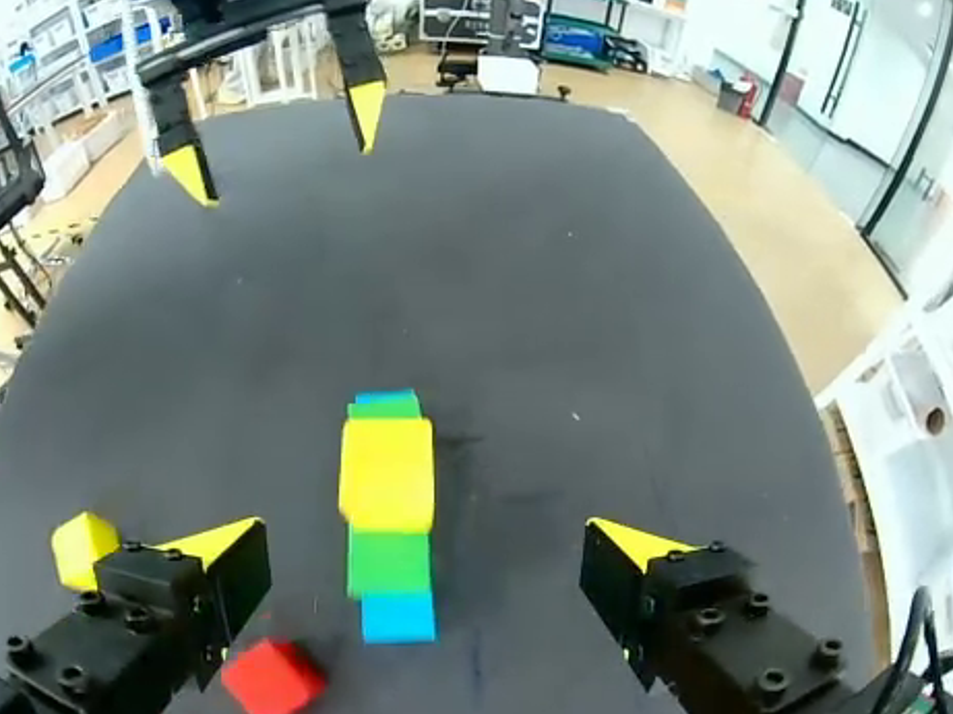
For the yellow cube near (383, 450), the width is 1.1 inches.
